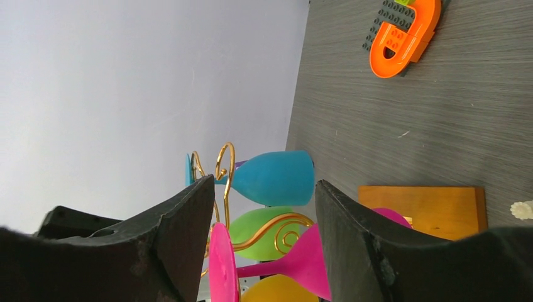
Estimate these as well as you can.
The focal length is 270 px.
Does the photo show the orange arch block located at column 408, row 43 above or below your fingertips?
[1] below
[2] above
2
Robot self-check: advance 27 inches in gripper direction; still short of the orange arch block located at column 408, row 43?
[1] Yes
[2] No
2
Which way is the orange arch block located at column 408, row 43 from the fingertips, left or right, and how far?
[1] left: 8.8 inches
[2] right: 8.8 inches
2
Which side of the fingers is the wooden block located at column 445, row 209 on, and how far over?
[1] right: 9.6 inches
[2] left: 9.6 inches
1
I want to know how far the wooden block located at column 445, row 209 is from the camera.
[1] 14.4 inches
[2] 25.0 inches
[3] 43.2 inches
1
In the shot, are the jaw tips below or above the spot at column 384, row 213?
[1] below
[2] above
2
